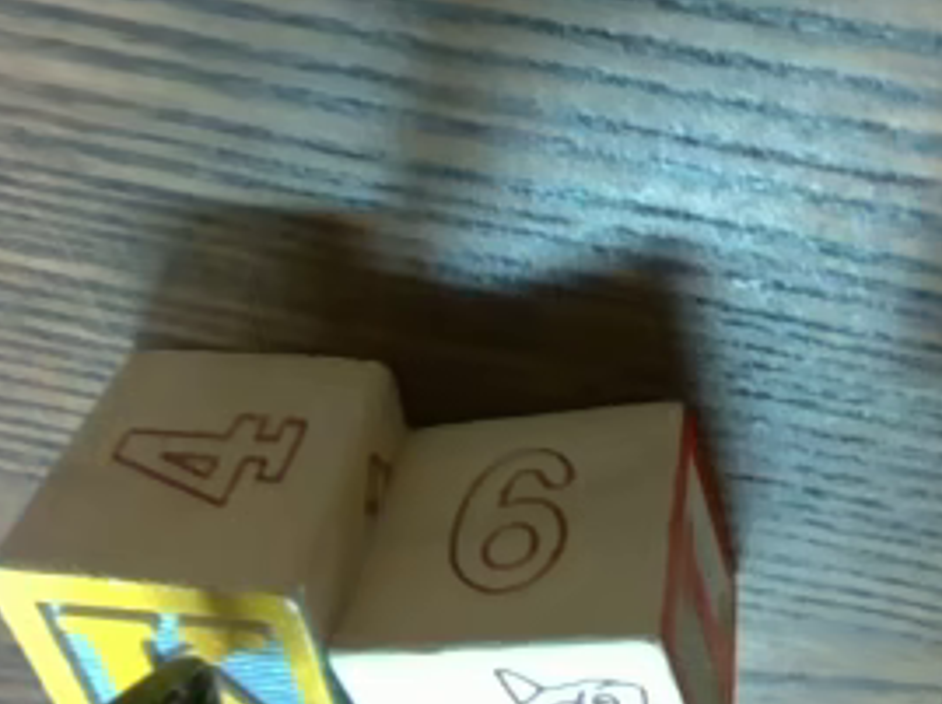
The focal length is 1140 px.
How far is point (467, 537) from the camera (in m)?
0.105
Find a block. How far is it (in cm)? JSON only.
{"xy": [183, 551], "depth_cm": 9.8}
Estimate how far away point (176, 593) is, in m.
0.096
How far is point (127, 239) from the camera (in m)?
0.113
